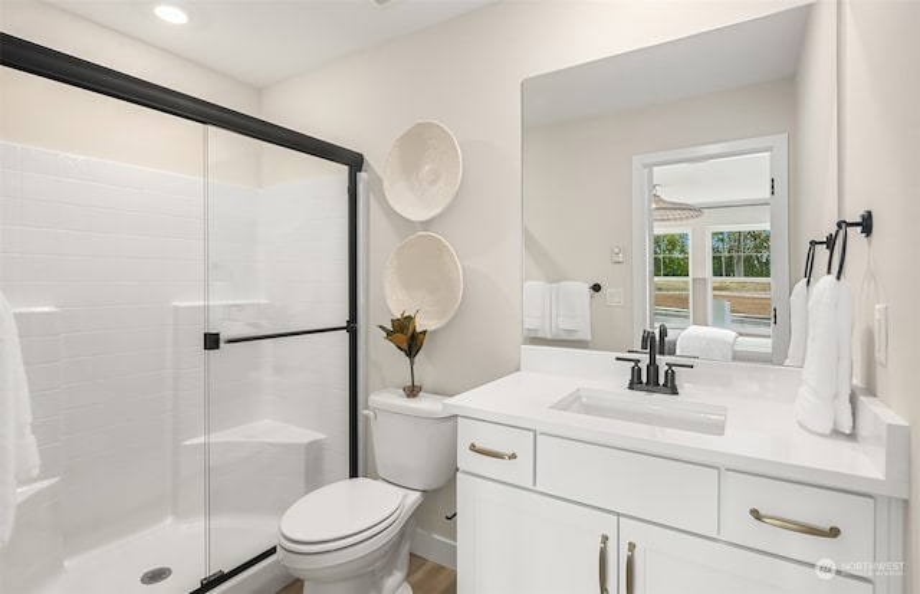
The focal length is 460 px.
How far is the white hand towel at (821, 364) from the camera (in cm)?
106.9
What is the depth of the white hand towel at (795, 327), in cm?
139.1
